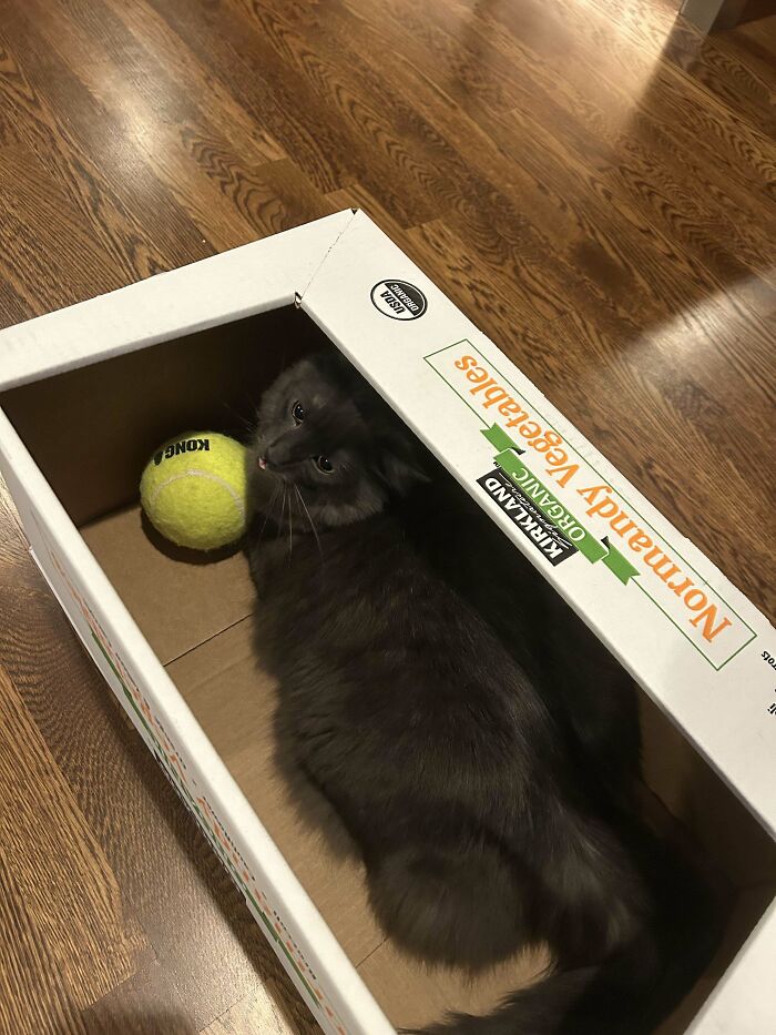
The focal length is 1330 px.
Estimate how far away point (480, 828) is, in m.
0.669
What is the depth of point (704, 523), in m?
0.925
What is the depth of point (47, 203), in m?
1.000
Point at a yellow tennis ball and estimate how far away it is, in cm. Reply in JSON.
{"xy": [196, 490], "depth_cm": 73.9}
